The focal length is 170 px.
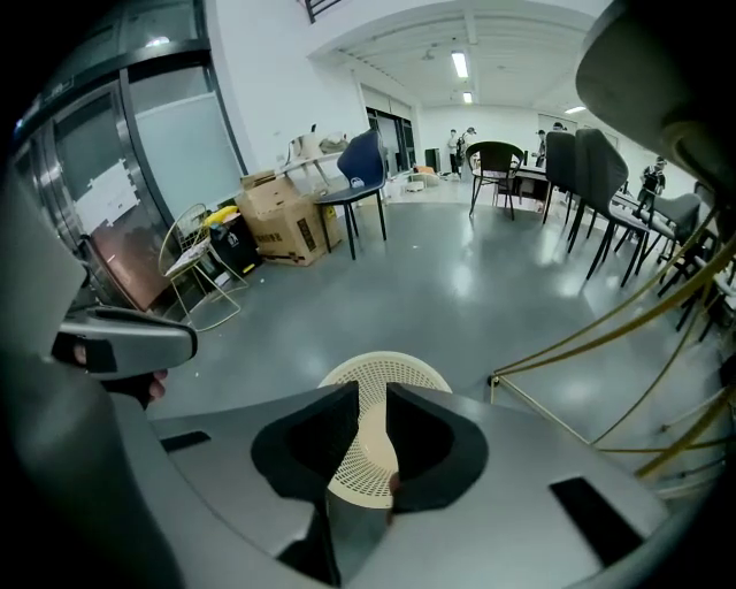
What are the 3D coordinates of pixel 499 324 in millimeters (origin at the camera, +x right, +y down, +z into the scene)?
(535, 130, 623)

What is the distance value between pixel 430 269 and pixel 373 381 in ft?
2.575

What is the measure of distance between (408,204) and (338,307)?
197.1 cm

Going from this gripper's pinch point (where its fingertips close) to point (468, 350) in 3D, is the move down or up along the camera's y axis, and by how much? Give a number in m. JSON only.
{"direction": "down", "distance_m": 0.157}

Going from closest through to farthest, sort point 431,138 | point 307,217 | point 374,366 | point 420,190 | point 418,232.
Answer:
1. point 374,366
2. point 307,217
3. point 418,232
4. point 420,190
5. point 431,138

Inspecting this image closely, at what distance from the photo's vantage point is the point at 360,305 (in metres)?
0.876

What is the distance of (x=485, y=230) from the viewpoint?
125.4cm

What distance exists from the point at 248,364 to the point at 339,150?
1829 millimetres

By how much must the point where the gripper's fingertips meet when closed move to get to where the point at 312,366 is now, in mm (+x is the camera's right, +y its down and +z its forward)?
(-231, 242, 552)

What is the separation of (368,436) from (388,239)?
1.320 metres

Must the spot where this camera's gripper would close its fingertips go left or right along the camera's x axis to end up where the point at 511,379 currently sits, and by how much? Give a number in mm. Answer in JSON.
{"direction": "right", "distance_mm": 481}

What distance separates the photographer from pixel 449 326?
678 mm

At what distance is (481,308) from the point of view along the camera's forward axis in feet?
2.313

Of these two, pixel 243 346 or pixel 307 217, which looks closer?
pixel 243 346

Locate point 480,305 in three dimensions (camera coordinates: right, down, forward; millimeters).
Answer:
(498, 53, 720)

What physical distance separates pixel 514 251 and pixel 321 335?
1.313 m

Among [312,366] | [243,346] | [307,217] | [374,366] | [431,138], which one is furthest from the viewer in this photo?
[431,138]

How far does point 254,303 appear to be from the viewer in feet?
3.581

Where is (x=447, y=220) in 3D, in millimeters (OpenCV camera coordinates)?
(743, -709, 1531)

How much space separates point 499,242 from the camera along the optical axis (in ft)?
3.576

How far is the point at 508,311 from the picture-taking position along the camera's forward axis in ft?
2.161

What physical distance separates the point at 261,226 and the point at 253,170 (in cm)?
83.0

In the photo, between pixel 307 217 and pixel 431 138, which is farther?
pixel 431 138

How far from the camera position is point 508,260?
916mm

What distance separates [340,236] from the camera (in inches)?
61.05

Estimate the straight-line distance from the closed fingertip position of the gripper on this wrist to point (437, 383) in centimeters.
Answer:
25.9

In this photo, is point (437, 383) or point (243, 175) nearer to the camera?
point (437, 383)
